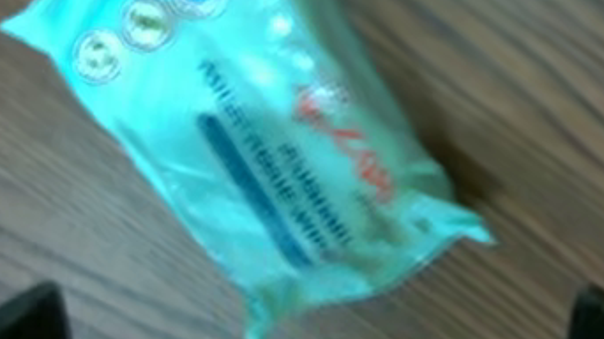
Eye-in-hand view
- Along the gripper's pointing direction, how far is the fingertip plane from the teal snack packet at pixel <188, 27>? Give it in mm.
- around 62 millimetres
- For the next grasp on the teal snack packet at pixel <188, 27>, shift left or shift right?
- left
